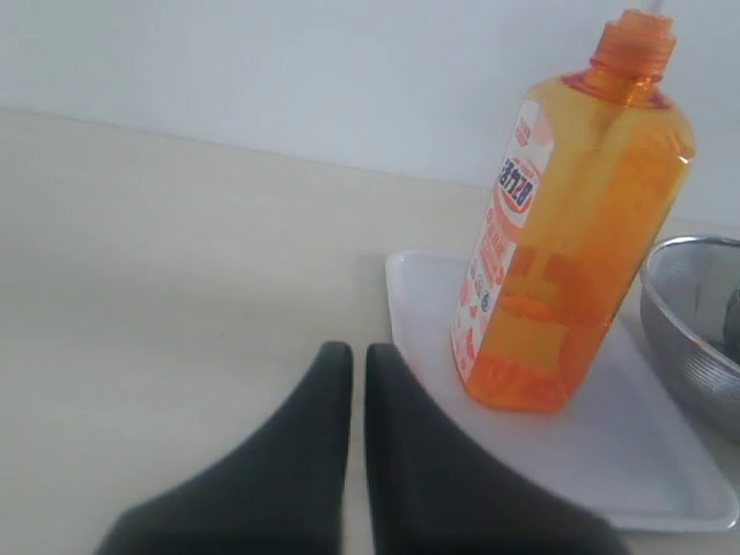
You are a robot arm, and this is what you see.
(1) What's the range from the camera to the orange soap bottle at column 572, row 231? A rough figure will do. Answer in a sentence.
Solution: Along the camera's viewing axis, the orange soap bottle at column 572, row 231 is 29 centimeters out.
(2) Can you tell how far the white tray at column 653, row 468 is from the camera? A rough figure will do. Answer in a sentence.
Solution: The white tray at column 653, row 468 sits 35 centimeters from the camera.
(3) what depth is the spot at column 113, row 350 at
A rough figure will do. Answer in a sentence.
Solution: The range from the camera to the spot at column 113, row 350 is 36 centimeters.
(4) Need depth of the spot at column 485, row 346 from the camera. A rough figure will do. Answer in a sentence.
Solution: The spot at column 485, row 346 has a depth from the camera of 34 centimeters.
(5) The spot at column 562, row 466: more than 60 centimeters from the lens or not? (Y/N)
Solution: N
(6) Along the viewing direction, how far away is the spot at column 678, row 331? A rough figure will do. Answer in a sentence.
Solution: The estimated depth of the spot at column 678, row 331 from the camera is 36 centimeters.
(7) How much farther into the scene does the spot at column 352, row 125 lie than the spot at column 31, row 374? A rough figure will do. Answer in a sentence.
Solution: Compared with the spot at column 31, row 374, the spot at column 352, row 125 is farther from the lens by 30 centimeters.
